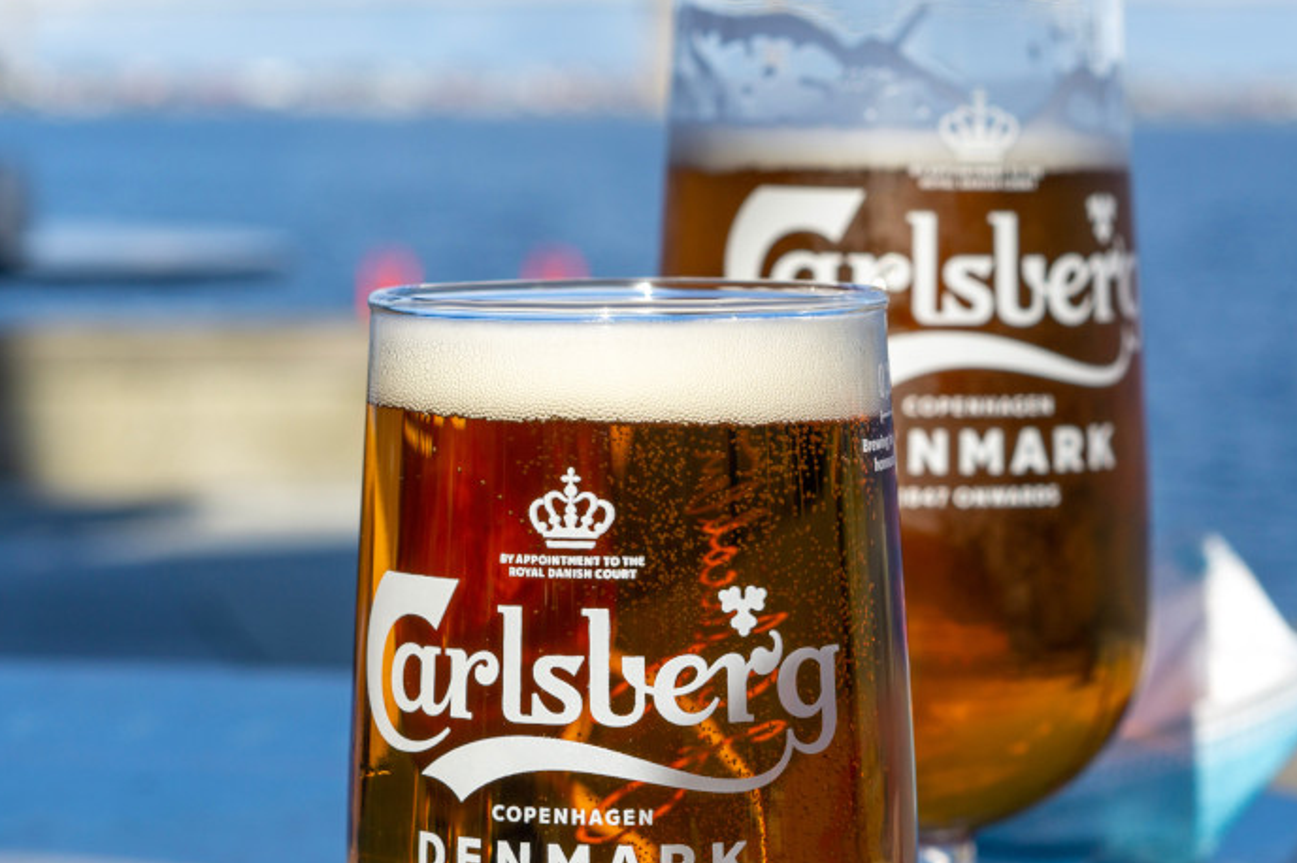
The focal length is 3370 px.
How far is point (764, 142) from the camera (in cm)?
52.2
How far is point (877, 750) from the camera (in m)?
0.435
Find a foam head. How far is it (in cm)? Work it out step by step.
Location: (632, 353)
Opposite edges: (372, 349), (885, 353)
Apparent size = √((885 − 372)² + (353 − 349)²) = 513 px
Real size ≈ 6.5 cm
Distance from the camera = focal length × real size ÷ apparent size = 3370 × 6.5 ÷ 513 = 42.7 cm
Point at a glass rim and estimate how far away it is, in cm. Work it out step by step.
Location: (626, 300)
Opposite edges: (366, 300), (886, 300)
Apparent size = 886 − 366 = 520 px
Real size ≈ 6.8 cm
Distance from the camera = focal length × real size ÷ apparent size = 3370 × 6.8 ÷ 520 = 44.1 cm
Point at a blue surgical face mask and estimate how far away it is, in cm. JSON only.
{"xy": [1237, 726], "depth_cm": 60.1}
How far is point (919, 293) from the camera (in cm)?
51.2
